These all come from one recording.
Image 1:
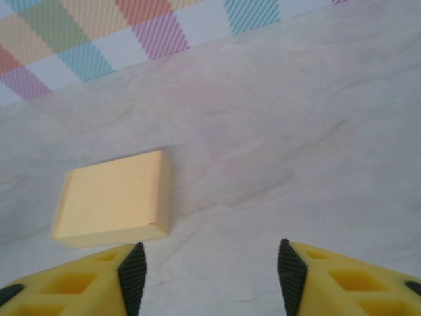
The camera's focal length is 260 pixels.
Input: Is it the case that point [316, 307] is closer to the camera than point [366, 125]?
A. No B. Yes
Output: B
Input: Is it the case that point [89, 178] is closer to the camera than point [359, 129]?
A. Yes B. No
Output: B
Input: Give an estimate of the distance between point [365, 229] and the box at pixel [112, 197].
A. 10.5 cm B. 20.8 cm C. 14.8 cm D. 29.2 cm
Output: D
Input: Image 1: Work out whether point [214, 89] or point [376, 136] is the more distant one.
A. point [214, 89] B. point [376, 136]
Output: A
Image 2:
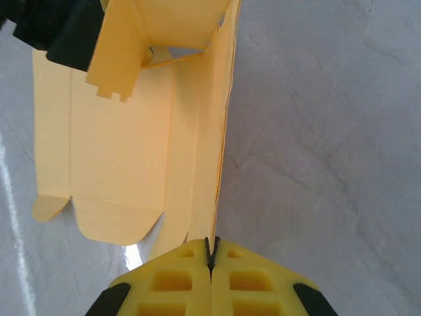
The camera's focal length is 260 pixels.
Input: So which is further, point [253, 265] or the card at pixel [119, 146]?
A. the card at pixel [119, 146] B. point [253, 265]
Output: A
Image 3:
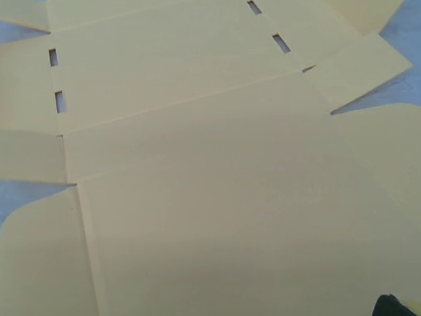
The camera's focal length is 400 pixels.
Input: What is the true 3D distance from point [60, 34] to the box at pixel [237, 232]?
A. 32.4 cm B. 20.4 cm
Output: B
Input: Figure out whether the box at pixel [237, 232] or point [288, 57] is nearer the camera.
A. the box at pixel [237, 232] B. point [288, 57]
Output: A
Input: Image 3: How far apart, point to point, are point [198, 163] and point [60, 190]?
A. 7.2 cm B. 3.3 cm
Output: A
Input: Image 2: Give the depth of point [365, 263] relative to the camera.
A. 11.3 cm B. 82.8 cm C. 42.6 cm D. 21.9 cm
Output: D
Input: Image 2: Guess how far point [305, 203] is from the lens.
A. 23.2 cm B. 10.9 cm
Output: A
